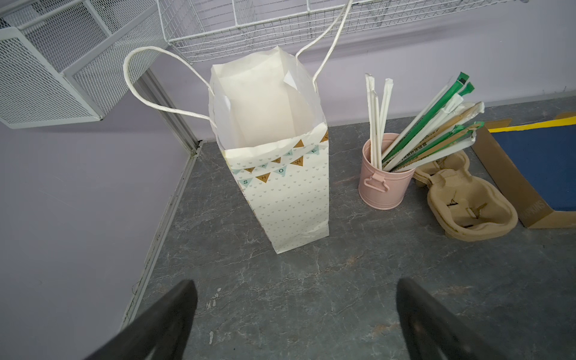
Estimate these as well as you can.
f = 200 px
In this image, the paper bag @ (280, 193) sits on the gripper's left.
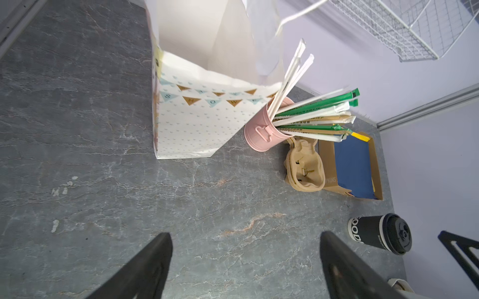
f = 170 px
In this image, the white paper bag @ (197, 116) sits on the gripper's left.
